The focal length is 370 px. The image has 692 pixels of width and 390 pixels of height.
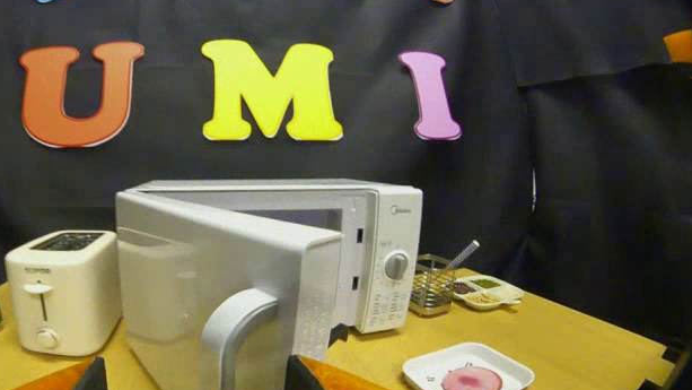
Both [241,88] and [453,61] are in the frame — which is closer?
[241,88]

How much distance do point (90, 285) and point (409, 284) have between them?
43.8 centimetres

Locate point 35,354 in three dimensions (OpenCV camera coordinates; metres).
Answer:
(-0.373, 0.245, 0.291)

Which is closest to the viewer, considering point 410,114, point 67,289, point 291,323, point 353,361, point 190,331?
point 291,323

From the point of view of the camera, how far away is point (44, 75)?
0.583 metres

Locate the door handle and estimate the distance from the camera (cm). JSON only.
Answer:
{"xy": [219, 383], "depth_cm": 14.4}

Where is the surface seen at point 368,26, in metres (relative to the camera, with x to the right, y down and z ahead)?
(0.106, -0.534, 0.944)

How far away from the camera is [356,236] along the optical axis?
503 mm

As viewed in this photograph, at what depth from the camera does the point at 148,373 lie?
0.326 m

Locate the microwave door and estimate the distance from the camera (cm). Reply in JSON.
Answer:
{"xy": [228, 322], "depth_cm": 14.9}

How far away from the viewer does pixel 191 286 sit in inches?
8.75

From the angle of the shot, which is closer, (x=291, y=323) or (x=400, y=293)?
(x=291, y=323)

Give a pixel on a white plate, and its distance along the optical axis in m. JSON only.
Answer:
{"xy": [469, 375], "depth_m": 0.387}

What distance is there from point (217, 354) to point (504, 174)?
3.839 ft

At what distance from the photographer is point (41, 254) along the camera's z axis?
31.3 cm

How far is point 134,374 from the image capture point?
316 mm

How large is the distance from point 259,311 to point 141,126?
723mm

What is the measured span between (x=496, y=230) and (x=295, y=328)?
111.4 cm

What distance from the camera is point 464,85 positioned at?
107.0 cm

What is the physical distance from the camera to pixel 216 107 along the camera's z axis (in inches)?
30.39
